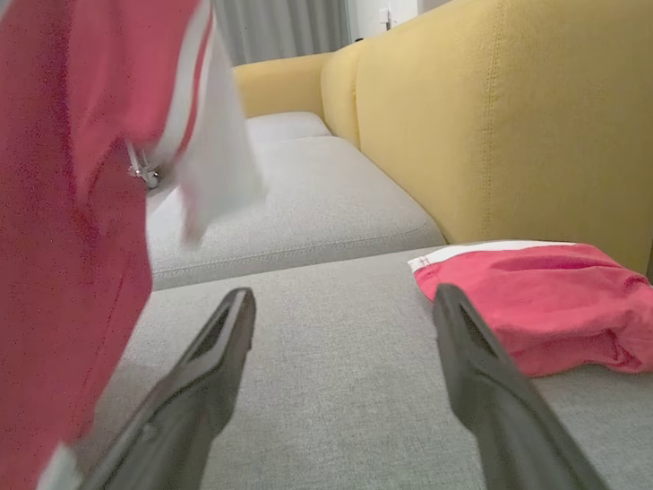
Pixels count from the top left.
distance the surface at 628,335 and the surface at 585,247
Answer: 5.1in or so.
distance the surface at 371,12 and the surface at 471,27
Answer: 87.8in or so.
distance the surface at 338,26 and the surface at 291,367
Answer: 142.2in or so.
